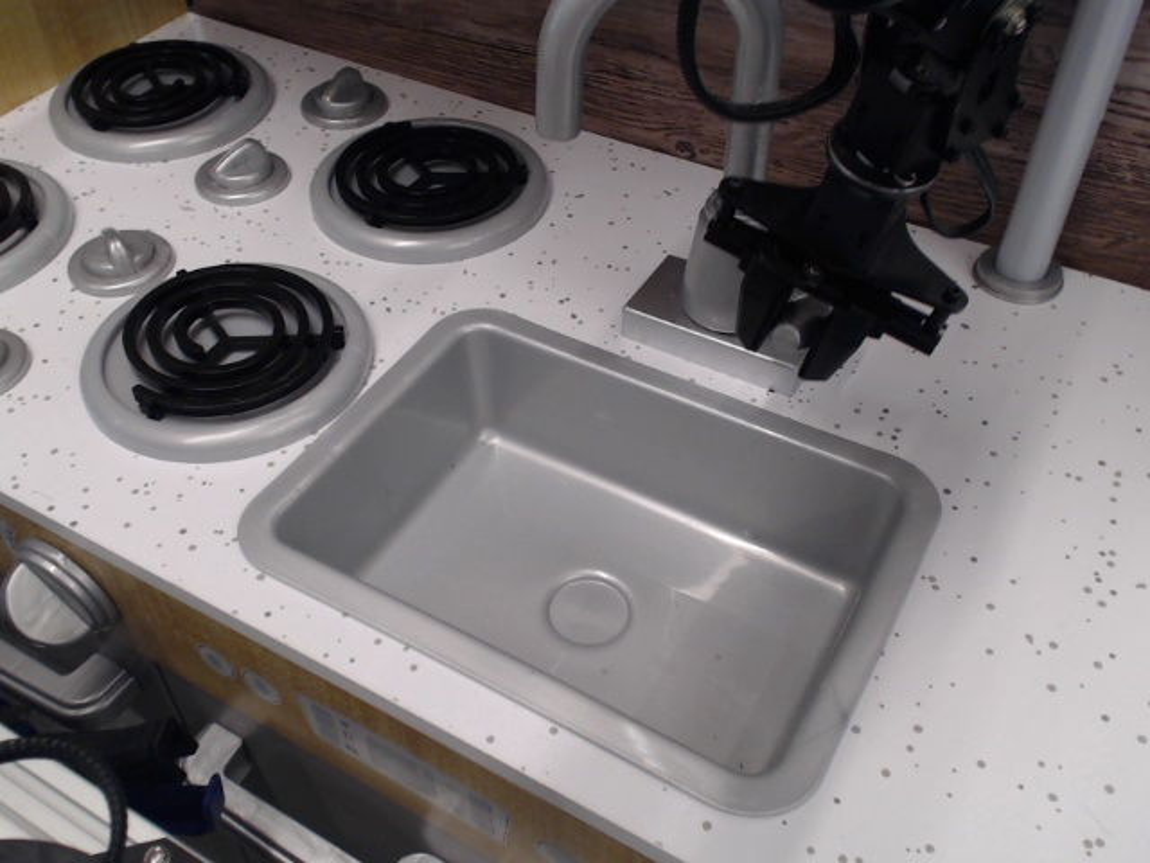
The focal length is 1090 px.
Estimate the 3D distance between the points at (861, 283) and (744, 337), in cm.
5.4
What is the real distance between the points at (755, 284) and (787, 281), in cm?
1.3
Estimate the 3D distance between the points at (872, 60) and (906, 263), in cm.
8.8
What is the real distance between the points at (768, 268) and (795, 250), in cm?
1.8
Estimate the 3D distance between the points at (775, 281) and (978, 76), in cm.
11.9
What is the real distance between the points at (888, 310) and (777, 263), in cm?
4.7
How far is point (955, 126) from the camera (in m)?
0.346
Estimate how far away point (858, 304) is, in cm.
41.9
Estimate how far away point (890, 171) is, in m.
0.368
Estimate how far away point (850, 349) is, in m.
0.433
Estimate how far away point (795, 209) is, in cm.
42.2
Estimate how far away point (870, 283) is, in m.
0.421
